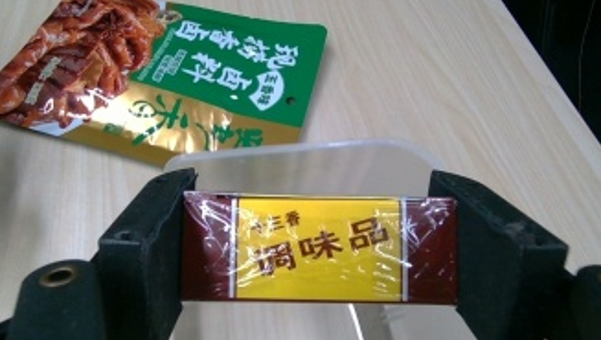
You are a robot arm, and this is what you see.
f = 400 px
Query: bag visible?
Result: Yes.
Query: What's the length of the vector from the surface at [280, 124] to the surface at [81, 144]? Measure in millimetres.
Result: About 141 mm.
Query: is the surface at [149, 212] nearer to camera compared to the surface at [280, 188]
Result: Yes.
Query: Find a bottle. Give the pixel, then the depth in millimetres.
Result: Bottle not found.
